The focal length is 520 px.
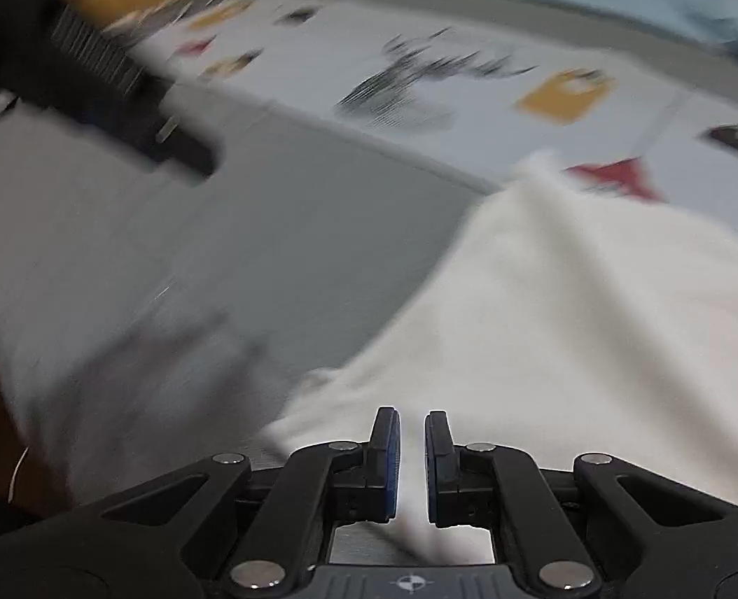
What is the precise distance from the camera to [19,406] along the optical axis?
295mm

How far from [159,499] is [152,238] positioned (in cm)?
35.5

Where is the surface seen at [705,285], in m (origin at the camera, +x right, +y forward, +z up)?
(0.200, 0.267, 0.009)

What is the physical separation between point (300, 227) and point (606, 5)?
0.612 metres

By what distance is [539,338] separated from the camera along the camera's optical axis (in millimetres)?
257

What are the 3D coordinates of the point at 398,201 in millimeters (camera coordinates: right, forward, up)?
(21, 381, 72)

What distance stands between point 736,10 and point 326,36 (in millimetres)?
576

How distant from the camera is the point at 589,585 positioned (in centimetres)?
5.3

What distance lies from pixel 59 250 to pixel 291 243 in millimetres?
223

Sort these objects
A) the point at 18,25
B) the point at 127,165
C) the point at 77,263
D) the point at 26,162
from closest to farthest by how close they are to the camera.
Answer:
the point at 18,25 < the point at 77,263 < the point at 127,165 < the point at 26,162

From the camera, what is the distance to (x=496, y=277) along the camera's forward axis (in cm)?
28.6

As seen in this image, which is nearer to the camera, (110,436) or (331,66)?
(110,436)

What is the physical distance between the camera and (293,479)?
0.278 feet

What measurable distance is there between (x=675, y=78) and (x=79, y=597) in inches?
25.77

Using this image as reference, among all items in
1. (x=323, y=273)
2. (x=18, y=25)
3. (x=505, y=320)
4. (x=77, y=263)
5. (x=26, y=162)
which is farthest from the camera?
(x=26, y=162)

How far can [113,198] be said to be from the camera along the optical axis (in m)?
0.446

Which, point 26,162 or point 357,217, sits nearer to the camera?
point 357,217

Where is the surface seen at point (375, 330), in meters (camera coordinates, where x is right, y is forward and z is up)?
(0.004, 0.304, -0.018)

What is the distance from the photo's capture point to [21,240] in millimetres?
429

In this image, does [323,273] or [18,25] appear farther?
[323,273]

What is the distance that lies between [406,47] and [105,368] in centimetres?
49.5

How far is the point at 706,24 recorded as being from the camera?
0.544 m

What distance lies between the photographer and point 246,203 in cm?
40.6
